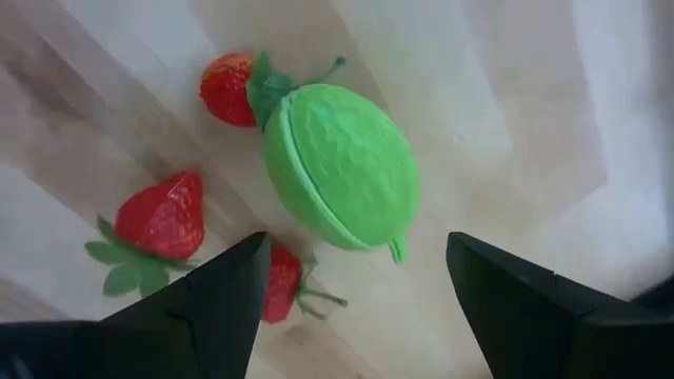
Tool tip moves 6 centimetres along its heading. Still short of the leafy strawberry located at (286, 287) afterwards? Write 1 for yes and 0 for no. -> 0
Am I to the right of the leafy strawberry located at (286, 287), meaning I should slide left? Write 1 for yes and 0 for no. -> 1
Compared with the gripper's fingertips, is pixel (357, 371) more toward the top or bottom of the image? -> Bottom
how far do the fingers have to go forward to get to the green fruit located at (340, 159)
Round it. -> About 1 centimetre
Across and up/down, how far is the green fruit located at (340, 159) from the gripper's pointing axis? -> 0.9 centimetres to the left; 2.6 centimetres up
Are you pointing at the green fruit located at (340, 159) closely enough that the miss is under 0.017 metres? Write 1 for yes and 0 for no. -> 0
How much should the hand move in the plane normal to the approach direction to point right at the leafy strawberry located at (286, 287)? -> 3.1 centimetres to the left; 3.5 centimetres down
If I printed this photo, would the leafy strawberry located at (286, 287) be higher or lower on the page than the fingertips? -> Lower
